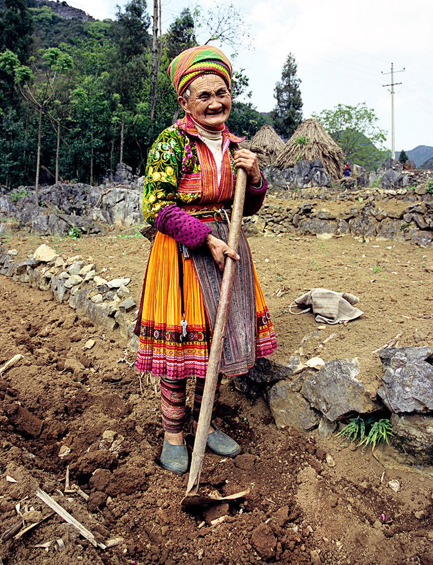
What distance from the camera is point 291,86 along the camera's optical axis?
1197 inches

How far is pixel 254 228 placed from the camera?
327 inches

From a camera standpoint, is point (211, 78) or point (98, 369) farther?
point (98, 369)

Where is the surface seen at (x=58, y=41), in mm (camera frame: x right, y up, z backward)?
(-15165, 23175, -39406)

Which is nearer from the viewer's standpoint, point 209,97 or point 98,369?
point 209,97

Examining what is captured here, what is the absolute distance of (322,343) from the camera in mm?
2602

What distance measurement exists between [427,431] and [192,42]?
16555mm

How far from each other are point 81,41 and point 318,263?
34.7 meters

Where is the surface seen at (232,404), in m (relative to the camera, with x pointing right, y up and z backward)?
(0.10, -0.81, -2.73)

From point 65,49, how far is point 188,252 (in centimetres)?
3026

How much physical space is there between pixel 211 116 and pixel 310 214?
20.2ft

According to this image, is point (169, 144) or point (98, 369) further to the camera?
point (98, 369)

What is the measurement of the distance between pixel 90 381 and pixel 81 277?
1.96 m

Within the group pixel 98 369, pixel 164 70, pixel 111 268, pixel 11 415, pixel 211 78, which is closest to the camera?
pixel 211 78

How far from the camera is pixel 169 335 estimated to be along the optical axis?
2.01m

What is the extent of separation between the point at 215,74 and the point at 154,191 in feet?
2.06

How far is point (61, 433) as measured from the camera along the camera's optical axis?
244cm

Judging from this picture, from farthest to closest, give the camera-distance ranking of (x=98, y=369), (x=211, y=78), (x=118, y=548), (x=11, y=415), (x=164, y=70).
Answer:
(x=164, y=70), (x=98, y=369), (x=11, y=415), (x=211, y=78), (x=118, y=548)

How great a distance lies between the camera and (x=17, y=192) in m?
13.3

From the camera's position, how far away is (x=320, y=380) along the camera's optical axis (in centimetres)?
232

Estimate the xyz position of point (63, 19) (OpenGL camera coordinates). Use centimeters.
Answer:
(-1727, 2972, -4641)

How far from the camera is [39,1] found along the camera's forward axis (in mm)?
56719

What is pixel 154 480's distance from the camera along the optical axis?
80.8 inches
